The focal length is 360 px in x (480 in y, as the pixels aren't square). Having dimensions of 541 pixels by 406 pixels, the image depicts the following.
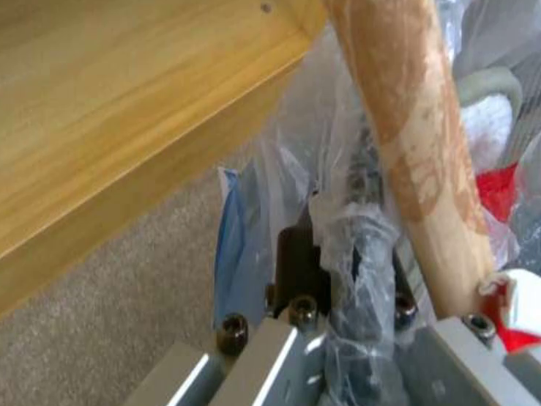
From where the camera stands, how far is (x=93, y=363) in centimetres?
38.2

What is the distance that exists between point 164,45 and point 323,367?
1.278 ft

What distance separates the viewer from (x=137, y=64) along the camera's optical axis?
40.3 cm

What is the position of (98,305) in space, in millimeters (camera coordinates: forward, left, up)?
(401, 189, -85)

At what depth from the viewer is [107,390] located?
376 millimetres

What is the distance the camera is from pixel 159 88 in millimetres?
400

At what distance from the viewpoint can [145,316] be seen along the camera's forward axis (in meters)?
0.408

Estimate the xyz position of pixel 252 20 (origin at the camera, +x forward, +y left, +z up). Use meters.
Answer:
(0.469, 0.022, 0.175)

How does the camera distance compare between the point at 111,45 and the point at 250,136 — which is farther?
the point at 250,136

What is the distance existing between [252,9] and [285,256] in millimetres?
414

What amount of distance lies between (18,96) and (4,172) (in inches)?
2.45

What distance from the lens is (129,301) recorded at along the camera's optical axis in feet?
1.344

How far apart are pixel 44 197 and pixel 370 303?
0.334 meters

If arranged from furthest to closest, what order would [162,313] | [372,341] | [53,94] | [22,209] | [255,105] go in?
[255,105] → [162,313] → [53,94] → [22,209] → [372,341]

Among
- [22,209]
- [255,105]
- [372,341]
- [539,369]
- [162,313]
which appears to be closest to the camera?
[539,369]

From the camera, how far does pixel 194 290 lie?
1.407ft

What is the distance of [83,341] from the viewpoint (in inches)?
15.22

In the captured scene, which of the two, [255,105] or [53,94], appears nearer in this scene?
[53,94]

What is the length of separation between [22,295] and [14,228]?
0.083m

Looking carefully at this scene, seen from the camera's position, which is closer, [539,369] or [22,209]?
[539,369]

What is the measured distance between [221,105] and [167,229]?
13.3 cm

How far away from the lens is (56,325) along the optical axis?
0.386m

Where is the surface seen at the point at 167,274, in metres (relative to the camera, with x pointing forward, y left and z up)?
(0.428, 0.121, -0.064)
